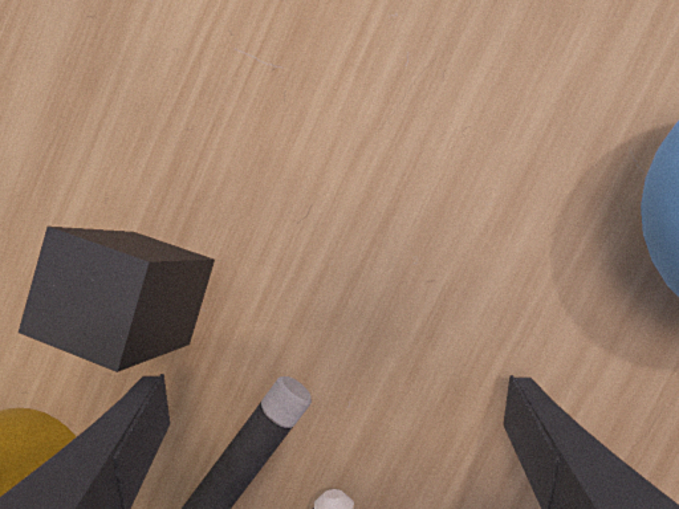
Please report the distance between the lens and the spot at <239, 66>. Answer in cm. 17.1 cm.
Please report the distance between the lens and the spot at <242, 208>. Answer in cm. 17.2 cm.
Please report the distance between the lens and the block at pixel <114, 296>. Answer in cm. 13.5 cm.
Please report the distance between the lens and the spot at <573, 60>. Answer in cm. 15.2 cm.
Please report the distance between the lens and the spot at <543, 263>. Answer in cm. 15.4 cm.
